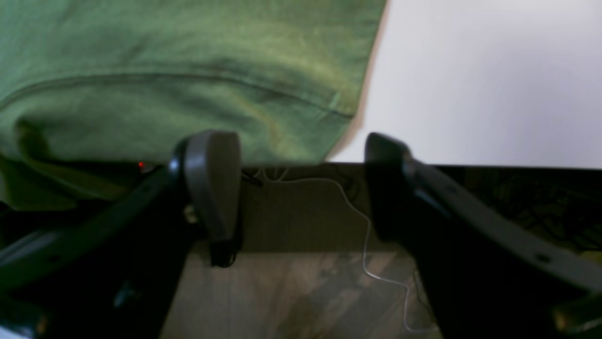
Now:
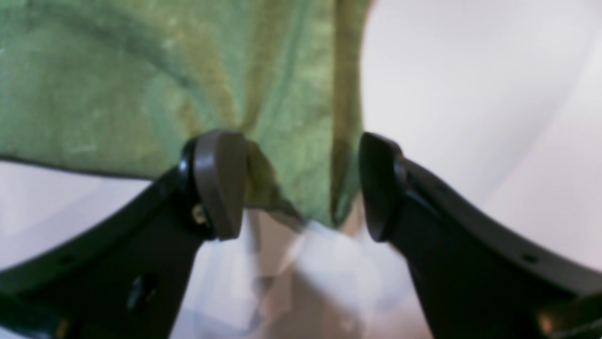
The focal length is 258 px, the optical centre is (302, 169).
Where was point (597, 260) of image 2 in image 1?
out of view
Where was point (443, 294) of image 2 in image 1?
on the gripper
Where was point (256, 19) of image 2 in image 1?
out of view
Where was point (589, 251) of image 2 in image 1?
out of view
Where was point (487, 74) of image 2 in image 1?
out of view
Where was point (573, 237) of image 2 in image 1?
out of view
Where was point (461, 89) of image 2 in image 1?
out of view
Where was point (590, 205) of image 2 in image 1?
out of view
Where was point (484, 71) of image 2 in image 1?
out of view
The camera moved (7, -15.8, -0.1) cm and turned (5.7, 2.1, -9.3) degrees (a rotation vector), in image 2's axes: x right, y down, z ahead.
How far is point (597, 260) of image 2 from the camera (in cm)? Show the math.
In image 1: out of view, so can't triangulate
Depth ≈ 15.6 cm
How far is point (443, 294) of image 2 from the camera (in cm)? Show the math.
In image 1: it moves with the camera, so can't triangulate
Depth ≈ 6.8 cm
